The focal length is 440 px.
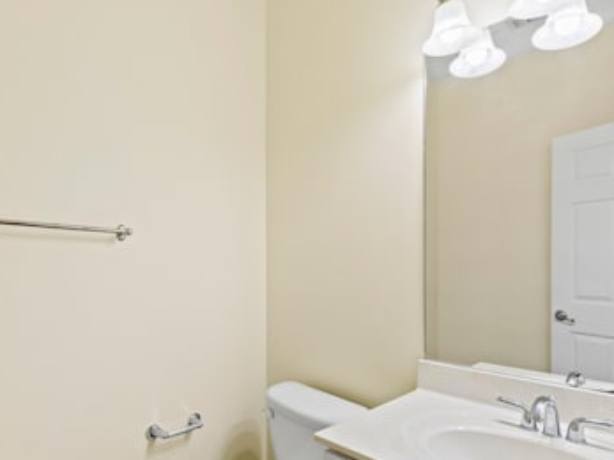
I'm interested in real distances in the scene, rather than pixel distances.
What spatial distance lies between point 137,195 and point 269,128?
711mm

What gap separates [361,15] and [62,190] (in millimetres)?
1187

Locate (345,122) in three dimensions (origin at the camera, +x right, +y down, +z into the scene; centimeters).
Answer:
(13, -39, 165)

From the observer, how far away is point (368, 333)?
1.54 m

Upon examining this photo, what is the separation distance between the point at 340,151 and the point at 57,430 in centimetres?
134

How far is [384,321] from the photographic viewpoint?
1.50 meters

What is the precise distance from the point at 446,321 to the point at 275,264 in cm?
79

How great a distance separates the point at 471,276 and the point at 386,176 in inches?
17.1

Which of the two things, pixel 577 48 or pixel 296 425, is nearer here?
pixel 577 48

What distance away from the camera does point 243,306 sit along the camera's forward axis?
1826mm

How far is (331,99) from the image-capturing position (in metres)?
1.70

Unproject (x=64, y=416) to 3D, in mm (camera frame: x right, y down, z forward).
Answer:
(-760, 585, 1266)

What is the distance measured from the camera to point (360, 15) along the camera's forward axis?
1.64 metres

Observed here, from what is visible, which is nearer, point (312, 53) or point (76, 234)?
point (76, 234)

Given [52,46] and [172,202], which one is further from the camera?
[172,202]

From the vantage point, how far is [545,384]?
1.13 m

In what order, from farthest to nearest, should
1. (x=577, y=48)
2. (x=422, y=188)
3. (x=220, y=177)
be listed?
(x=220, y=177) > (x=422, y=188) > (x=577, y=48)

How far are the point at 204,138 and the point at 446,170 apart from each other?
91 centimetres

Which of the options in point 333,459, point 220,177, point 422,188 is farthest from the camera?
point 220,177

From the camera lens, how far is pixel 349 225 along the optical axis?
1.62 metres

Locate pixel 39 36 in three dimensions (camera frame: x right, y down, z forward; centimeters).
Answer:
(-81, -58, 130)

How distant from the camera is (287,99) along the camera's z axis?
1.88 meters

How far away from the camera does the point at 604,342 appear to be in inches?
43.6
